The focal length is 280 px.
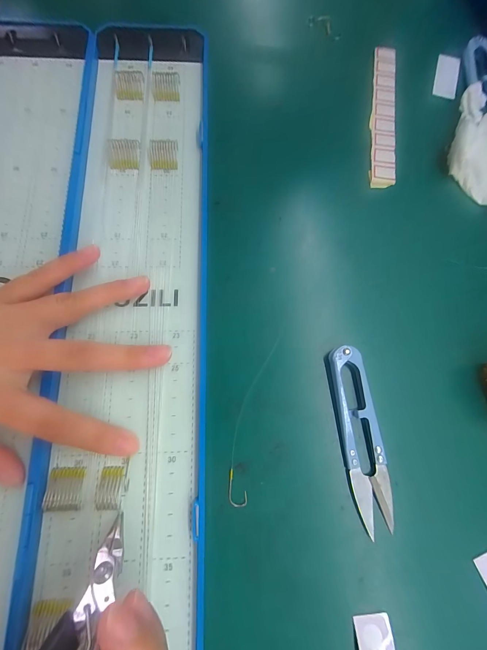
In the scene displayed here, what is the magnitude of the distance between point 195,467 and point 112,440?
47 millimetres

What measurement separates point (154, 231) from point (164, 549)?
0.186m

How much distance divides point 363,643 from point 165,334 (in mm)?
193

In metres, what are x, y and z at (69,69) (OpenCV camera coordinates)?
(-0.138, -0.202, 0.226)

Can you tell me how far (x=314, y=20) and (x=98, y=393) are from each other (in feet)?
1.122

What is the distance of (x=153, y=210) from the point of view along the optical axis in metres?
0.197

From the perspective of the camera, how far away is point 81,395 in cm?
16.4

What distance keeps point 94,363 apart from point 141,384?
0.093ft

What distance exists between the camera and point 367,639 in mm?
145

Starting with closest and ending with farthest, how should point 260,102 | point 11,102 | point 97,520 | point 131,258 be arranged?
point 97,520
point 131,258
point 11,102
point 260,102

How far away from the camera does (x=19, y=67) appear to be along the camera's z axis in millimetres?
223

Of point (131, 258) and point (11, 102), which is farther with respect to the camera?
point (11, 102)

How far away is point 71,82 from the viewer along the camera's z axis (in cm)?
22.3

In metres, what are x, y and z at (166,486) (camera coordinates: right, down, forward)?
(-0.042, 0.089, 0.157)

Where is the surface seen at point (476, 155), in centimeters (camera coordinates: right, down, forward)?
(16.5, -12.0, 20.1)

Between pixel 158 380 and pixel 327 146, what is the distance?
473 millimetres

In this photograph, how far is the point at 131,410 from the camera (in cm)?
16.5

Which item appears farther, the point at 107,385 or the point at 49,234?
the point at 49,234

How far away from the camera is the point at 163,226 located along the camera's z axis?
0.193 meters

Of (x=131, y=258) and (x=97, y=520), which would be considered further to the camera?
(x=131, y=258)

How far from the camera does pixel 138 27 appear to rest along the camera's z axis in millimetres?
226

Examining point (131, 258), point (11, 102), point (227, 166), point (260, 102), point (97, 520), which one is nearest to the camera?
point (97, 520)

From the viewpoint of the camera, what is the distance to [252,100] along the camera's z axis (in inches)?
14.40
